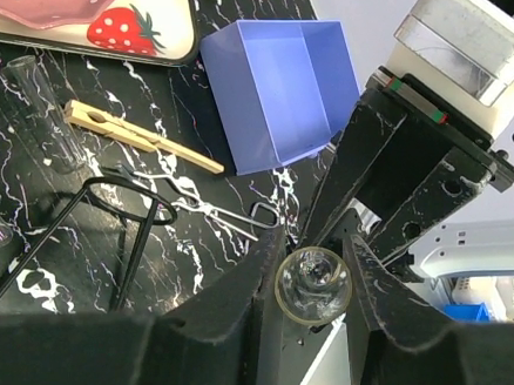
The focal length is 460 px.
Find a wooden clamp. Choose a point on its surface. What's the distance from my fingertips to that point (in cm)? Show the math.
Where the fingertips would meet: pixel (317, 238), depth ≈ 14.9 cm
Wooden clamp: pixel (135, 134), depth ≈ 44.4 cm
Ahead = object depth - fingertip depth = 44.4 - 14.9 = 29.5 cm
Right of the fingertips ≈ -18.1 cm
Down from the fingertips ≈ -6.3 cm
Distance = √(ahead² + right² + down²) = √(29.5² + (-18.1)² + (-6.3)²) = 35.2 cm
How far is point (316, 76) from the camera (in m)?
0.72
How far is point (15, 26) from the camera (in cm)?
36.7
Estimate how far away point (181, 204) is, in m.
0.48
